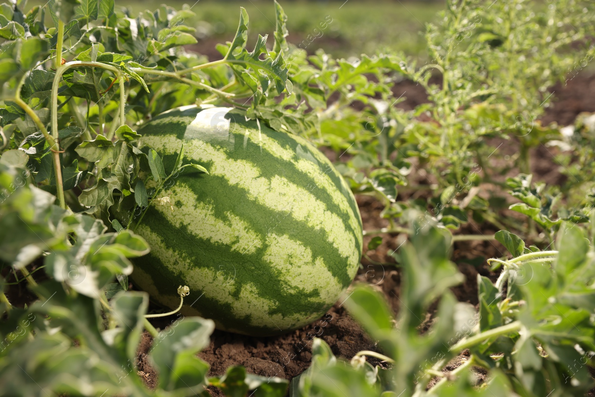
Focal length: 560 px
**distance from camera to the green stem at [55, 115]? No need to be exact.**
The green stem at [55, 115] sits about 23 inches away.

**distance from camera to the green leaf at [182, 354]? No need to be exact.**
The green leaf at [182, 354] sits about 16 inches away.

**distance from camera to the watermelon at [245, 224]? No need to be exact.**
The watermelon at [245, 224] sits about 26 inches away.

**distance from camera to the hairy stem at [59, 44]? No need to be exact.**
The hairy stem at [59, 44] sits about 23 inches away.

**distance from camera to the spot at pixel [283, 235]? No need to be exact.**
The spot at pixel [283, 235] sits about 27 inches away.

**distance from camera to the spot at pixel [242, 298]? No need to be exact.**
The spot at pixel [242, 298] sits about 27 inches away.

